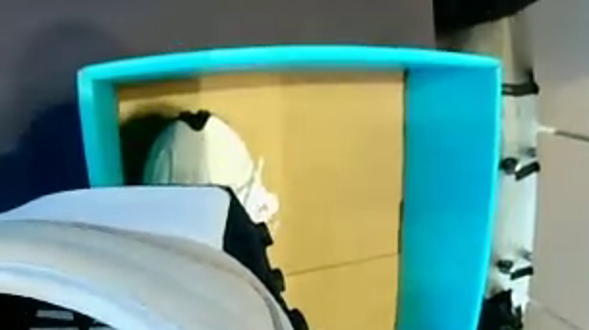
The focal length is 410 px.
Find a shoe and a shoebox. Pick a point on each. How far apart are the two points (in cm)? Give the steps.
Shoe: at (199, 151), depth ≈ 29.7 cm
Shoebox: at (371, 139), depth ≈ 41.3 cm
Offset in the image plane ≈ 15.1 cm
Depth offset = 41.3 - 29.7 = 11.6 cm
Total distance = √(offset in the image plane² + depth offset²) = √(15.1² + 11.6²) = 19.0 cm
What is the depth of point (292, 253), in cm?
42.0
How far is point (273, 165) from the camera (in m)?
0.385
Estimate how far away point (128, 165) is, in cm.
33.6
